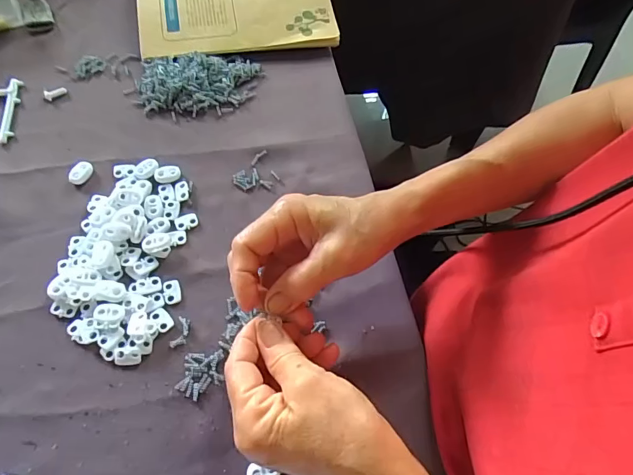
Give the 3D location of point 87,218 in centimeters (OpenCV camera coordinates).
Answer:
(-19.1, -1.6, 36.1)

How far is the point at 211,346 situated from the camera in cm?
32.6

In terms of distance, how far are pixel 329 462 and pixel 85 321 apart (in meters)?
0.21

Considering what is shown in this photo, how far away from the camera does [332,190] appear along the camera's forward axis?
0.40 m

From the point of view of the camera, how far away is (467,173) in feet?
1.00

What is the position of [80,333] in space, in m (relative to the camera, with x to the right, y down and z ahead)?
(-0.174, 0.070, 0.321)

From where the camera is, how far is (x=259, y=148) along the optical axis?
0.41 meters

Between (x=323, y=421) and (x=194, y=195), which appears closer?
(x=323, y=421)

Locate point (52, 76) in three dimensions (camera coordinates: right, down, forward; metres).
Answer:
(-0.266, -0.163, 0.430)

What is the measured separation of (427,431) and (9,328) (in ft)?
1.03

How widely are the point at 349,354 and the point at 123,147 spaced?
0.895 feet

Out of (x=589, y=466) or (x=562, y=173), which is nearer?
(x=589, y=466)

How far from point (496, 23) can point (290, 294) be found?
22.44 inches

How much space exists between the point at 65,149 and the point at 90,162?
0.102 ft

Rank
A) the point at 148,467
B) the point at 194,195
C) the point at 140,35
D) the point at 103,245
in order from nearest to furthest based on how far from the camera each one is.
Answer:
1. the point at 148,467
2. the point at 103,245
3. the point at 194,195
4. the point at 140,35

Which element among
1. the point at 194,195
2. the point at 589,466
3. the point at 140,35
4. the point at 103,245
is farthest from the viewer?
the point at 140,35

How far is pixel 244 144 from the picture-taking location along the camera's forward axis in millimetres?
410

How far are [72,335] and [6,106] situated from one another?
24.2 cm

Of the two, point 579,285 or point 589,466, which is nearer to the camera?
point 589,466

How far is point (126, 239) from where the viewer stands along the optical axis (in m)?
0.35

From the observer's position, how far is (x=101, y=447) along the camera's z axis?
29.3 cm

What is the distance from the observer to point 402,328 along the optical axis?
1.127 ft

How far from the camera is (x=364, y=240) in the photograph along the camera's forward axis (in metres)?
0.27
